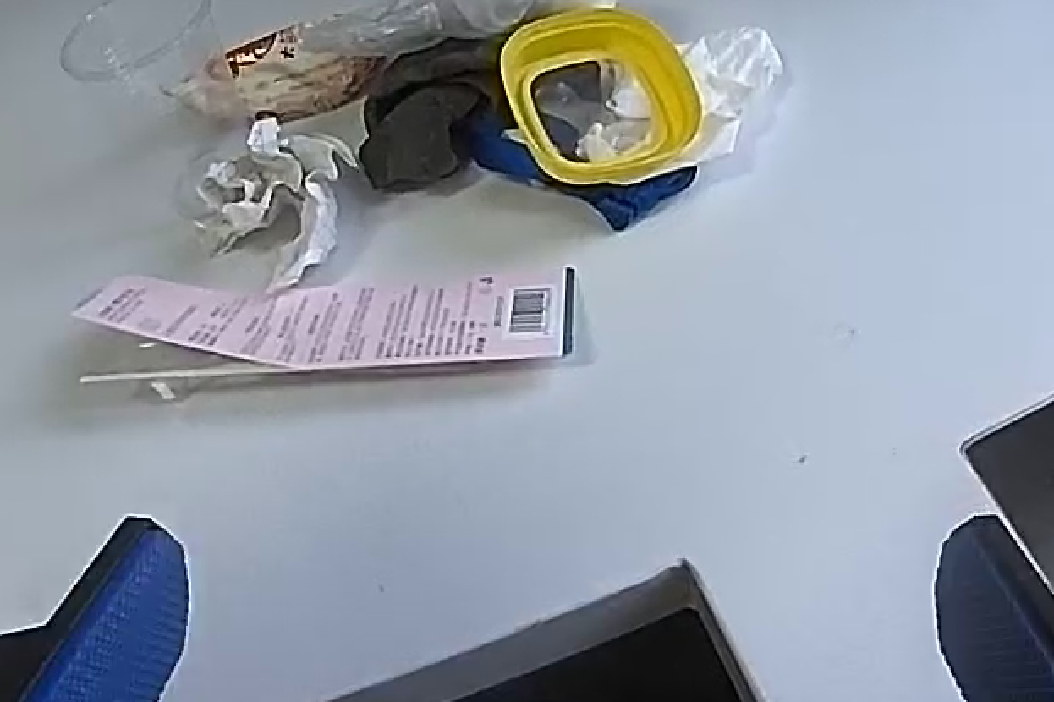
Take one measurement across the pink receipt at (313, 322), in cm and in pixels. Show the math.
Physical size ≈ 17.1 cm
Opposite edges: (102, 327), (571, 318)
Apparent size = √((571 − 102)² + (327 − 318)²) = 469 px
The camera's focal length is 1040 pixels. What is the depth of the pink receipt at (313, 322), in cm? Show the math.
Depth = focal length × physical size ÷ apparent size = 1040 × 17.1 ÷ 469 = 37.9 cm
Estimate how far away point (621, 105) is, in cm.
41.7
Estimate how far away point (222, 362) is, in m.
0.384
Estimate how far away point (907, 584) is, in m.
0.288
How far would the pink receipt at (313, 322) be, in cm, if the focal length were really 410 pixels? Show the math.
Depth = focal length × physical size ÷ apparent size = 410 × 17.1 ÷ 469 = 14.9 cm
